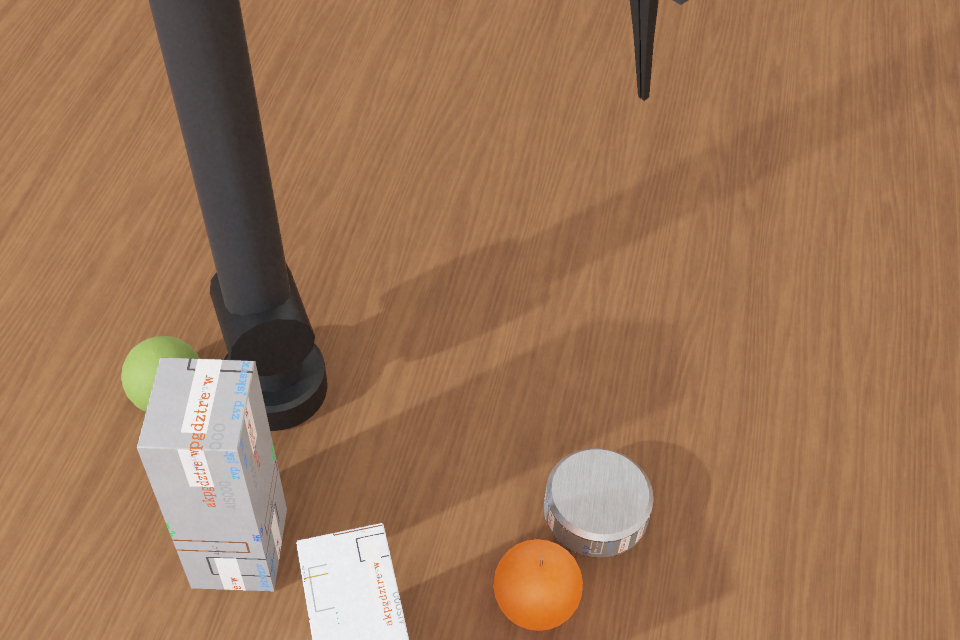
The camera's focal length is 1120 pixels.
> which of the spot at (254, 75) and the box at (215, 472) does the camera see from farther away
The spot at (254, 75).
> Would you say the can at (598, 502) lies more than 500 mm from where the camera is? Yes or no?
Yes.
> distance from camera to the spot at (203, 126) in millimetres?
Looks like 712 mm.
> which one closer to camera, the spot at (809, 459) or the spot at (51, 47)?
The spot at (809, 459) is nearer.
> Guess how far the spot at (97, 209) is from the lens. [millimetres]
Roughly 1114 mm from the viewpoint.
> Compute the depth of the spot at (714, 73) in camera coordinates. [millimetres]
That's 1274 mm.
